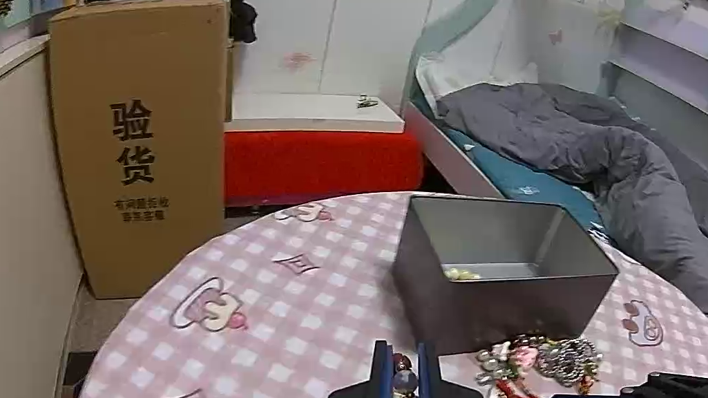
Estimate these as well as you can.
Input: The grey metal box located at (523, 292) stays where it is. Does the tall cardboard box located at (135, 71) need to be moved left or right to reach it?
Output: Right
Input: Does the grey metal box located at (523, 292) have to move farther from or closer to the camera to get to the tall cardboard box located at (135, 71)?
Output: Farther
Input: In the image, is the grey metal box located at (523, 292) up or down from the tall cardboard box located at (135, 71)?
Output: Down
